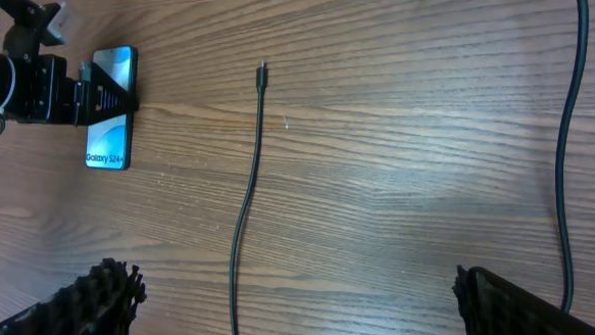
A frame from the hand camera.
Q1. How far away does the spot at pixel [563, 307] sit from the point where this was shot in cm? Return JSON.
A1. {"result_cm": 23.7}

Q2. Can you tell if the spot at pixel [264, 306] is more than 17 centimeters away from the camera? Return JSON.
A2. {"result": true}

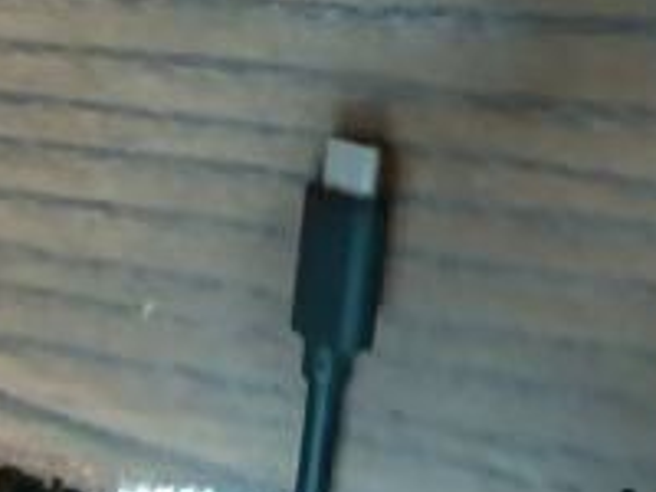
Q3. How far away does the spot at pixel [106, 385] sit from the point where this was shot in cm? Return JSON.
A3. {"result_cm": 15.7}

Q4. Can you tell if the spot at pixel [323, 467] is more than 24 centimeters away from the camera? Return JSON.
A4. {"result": false}

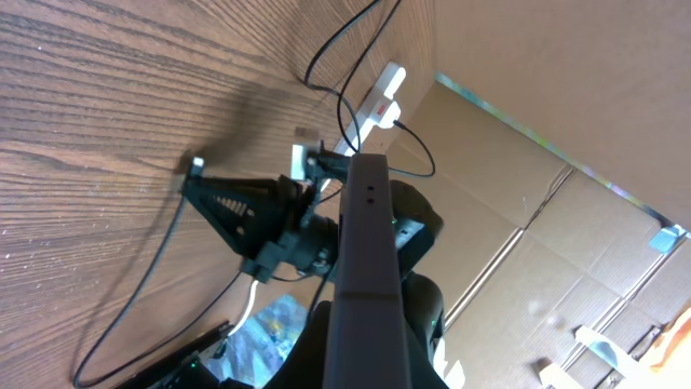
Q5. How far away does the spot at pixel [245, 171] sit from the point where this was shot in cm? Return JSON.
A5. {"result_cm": 41.9}

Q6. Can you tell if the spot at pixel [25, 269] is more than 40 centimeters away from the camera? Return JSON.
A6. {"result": false}

